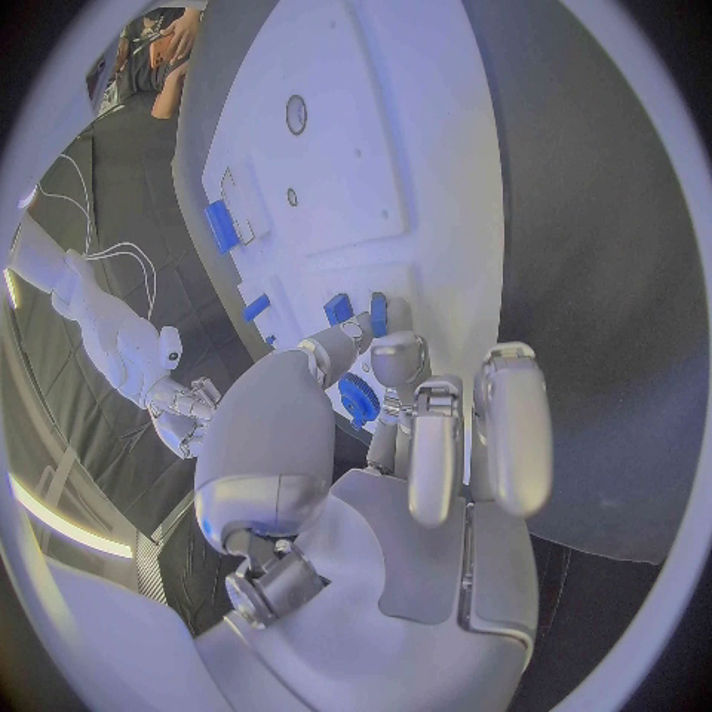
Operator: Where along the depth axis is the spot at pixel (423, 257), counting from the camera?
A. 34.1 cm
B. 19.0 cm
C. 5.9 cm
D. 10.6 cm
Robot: D
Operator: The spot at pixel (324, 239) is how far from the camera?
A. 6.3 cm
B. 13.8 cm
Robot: B
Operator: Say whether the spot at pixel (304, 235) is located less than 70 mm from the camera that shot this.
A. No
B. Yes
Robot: A
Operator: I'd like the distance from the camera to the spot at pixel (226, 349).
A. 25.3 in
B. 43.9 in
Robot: B
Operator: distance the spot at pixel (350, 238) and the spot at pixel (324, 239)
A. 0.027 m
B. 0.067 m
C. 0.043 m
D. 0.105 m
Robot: A
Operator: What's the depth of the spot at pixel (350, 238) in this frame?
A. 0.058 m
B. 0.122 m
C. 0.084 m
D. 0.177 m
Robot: B
